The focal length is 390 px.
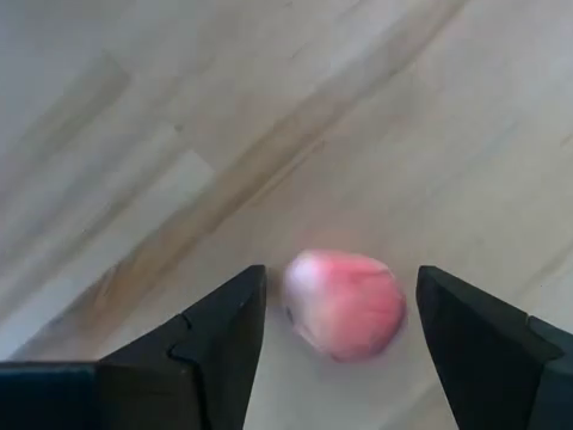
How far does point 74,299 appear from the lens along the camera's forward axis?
4.15 inches

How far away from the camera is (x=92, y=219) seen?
0.103 m

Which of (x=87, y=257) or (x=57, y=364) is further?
(x=87, y=257)

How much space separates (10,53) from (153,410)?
0.094 meters

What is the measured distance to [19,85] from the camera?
0.097m

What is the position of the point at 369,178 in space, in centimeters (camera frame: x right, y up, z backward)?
(2.3, 1.0, -10.8)

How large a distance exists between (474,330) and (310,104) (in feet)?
0.221

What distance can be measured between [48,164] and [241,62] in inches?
2.15

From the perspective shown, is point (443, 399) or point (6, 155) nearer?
point (6, 155)

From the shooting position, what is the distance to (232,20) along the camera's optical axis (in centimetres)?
9.9

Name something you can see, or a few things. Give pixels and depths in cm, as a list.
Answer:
- small pink-red fruit (344, 303): 9.5 cm

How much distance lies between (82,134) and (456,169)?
0.101 m

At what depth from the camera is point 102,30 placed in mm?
97

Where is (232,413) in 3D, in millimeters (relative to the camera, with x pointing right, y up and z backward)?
(-11, -39, -76)

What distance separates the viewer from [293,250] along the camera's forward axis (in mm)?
109

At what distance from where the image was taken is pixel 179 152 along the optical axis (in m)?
0.102

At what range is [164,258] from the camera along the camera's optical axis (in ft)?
0.347

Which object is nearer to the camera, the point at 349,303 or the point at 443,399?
the point at 349,303
